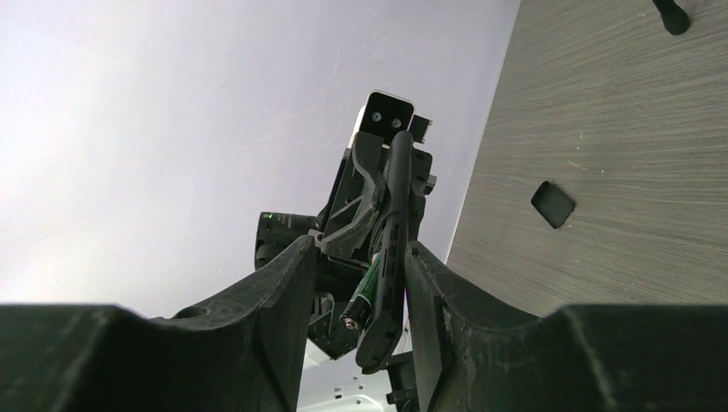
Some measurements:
How far back from the lens is the black remote at (x=388, y=249)? I'd estimate 15.8cm.
Which is closer to the camera if you compare pixel (x=69, y=81) and the green battery at (x=364, y=293)? The green battery at (x=364, y=293) is closest.
If I'm looking through this camera, how far away is pixel (x=494, y=163)? About 64.6cm from the camera.
